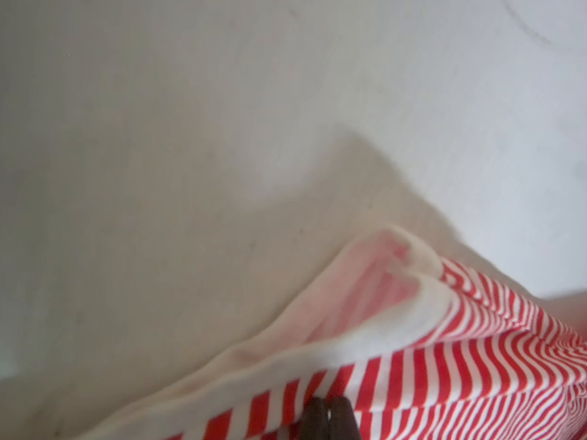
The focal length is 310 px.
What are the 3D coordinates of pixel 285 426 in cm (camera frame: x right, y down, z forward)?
(-0.2, 5.1, 8.1)

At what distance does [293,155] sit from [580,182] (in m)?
0.12

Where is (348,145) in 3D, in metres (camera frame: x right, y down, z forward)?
(0.012, -0.015, 0.068)

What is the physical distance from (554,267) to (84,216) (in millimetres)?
166

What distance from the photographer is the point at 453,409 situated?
4.92 inches

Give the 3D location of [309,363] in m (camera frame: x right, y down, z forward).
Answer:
(0.004, 0.036, 0.081)

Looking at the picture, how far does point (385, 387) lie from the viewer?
0.10 m

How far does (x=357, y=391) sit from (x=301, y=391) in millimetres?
21

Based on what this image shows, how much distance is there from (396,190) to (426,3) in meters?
0.04

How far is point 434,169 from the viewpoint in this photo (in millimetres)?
79

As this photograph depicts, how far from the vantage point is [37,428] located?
6.3 centimetres

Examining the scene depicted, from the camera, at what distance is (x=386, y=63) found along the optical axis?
2.57 inches

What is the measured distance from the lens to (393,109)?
0.07 metres

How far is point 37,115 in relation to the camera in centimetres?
4.9

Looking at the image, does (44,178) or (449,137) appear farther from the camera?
(449,137)

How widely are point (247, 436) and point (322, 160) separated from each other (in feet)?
0.22

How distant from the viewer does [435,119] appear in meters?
0.07

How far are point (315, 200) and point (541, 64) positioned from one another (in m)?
0.07

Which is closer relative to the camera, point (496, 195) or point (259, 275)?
point (259, 275)

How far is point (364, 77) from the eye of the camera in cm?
6.4
